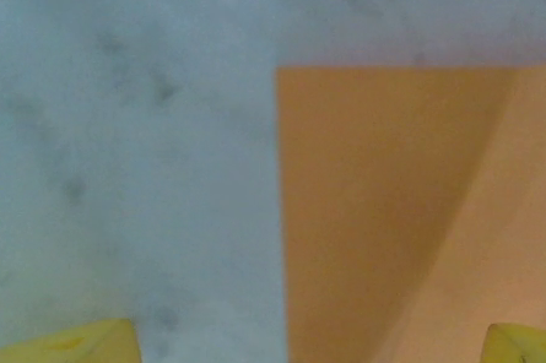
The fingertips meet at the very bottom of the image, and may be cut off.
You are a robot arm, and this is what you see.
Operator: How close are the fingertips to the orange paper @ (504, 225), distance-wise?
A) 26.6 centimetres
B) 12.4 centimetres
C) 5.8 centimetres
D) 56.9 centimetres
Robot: C)
